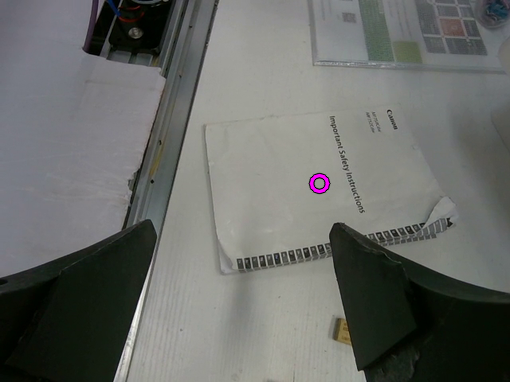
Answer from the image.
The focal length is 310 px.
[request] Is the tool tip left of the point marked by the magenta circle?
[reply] yep
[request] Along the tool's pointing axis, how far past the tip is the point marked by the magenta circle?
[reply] 0.158m along the approach axis.
